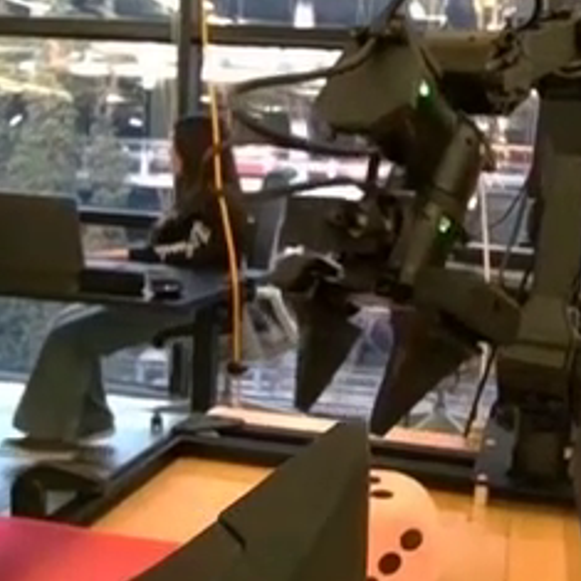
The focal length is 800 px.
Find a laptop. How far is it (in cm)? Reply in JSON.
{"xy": [25, 226], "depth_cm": 183.6}
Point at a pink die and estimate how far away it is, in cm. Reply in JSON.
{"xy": [404, 520], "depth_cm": 53.0}
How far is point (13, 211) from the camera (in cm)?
183.9
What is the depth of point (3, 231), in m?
1.851
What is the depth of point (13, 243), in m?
1.846
